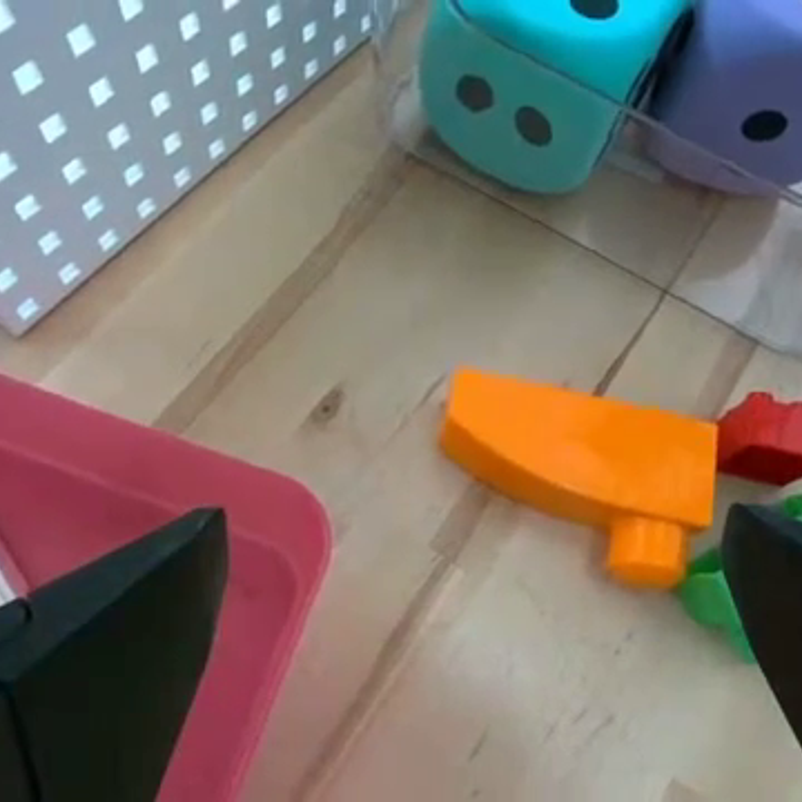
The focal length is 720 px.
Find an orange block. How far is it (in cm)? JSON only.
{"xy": [575, 446], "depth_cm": 24.7}
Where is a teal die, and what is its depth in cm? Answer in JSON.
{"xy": [555, 90], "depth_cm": 25.9}
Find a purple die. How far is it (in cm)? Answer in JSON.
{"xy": [787, 81], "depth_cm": 27.5}
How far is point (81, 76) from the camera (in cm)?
22.3
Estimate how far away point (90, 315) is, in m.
0.278
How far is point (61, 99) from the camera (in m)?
0.221
